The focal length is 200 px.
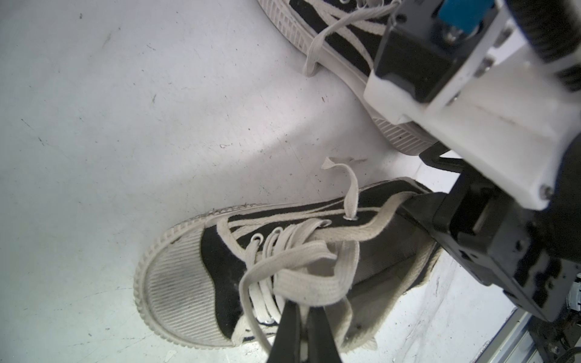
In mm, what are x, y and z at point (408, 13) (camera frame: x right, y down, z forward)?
(40, -58, 74)

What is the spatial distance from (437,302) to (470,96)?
0.233m

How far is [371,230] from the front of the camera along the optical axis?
0.104 m

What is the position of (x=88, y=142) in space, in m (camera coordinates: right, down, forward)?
(-0.149, -0.027, 0.144)

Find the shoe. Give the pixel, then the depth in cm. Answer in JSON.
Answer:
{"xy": [219, 276], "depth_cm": 12.1}

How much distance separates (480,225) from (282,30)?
0.636 ft

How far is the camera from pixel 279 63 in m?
0.183

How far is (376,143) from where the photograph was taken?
0.685 feet

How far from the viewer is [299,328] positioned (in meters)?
0.072

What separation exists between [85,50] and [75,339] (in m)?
0.188

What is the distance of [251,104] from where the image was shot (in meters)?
0.176

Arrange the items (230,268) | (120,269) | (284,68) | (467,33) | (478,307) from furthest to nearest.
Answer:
(478,307) → (284,68) → (120,269) → (230,268) → (467,33)

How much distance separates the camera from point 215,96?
16.8cm

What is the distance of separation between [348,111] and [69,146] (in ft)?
0.723

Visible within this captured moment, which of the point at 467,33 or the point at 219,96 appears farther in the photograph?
the point at 219,96

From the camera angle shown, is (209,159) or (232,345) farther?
(209,159)

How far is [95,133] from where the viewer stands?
145 millimetres

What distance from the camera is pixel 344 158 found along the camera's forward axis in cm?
19.8
